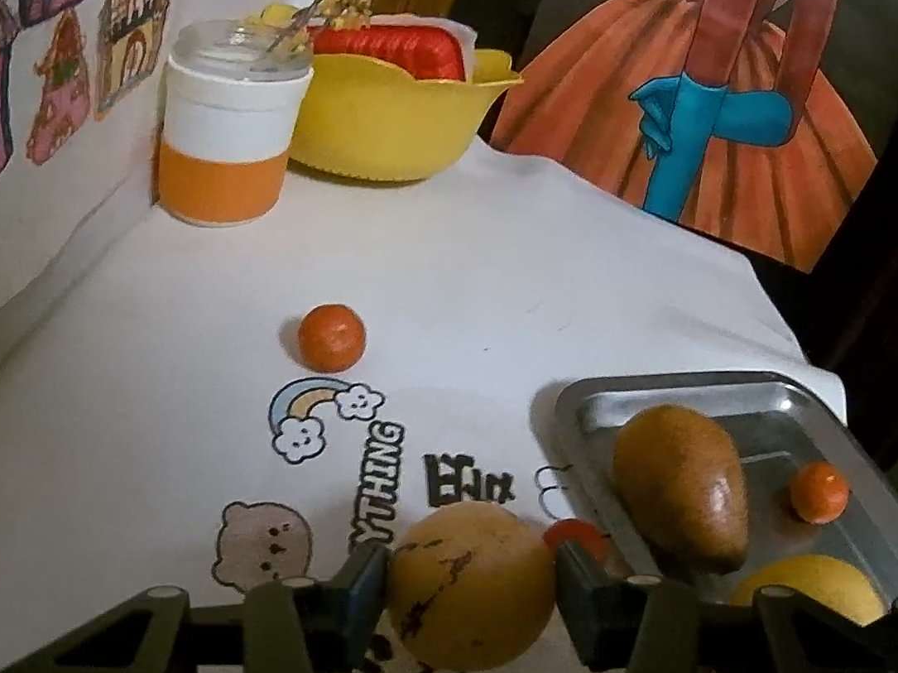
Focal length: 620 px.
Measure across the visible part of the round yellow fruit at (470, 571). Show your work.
True size ≈ 4.3 cm
Opposite edges: (470, 502), (470, 672)
Apparent size = 672 - 502 = 170 px
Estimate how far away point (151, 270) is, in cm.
27.7
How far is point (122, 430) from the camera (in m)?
0.205
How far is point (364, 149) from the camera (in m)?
0.379
